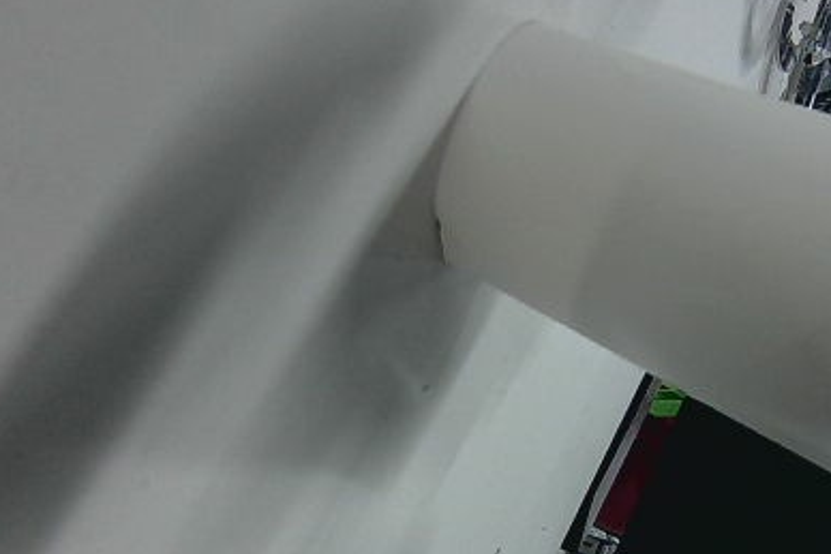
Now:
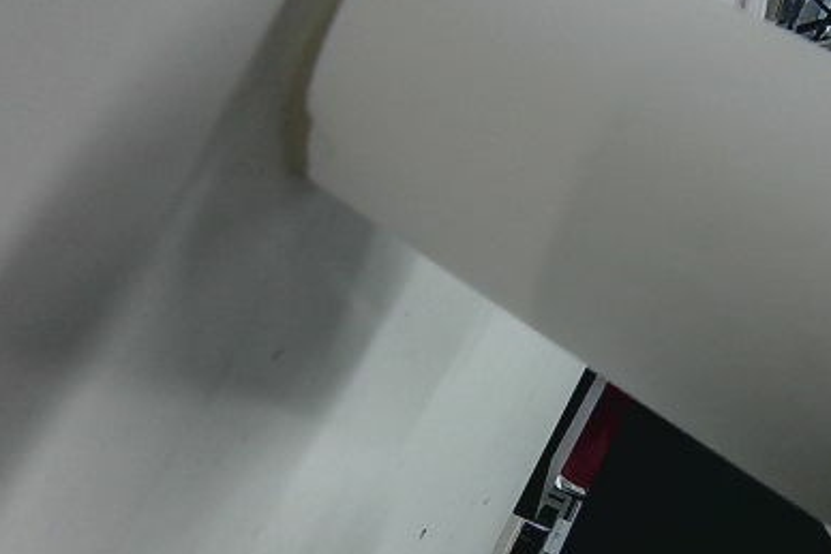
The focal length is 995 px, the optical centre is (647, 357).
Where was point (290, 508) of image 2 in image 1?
[415, 517]
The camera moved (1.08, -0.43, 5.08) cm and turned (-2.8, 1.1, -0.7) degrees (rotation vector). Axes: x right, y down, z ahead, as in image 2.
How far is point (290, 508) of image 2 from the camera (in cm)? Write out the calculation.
Match in image 1: (415, 517)
Lens distortion: small
With the camera's turn undone = (415, 517) rotated by (2.8, -1.1, 0.7) degrees = (395, 465)
Parallax in x = 395 - 290 = 105 px
Pixels from centre = 395 - 647 = -252 px
Depth = (focal length × move right - pixels from centre × move ahead) / parallax = (995 × 1.08 - (-252) × 5.08) / 105 = (1074.6 - (-1280.16)) / 105 = 2354.76 / 105 = 22.4 cm
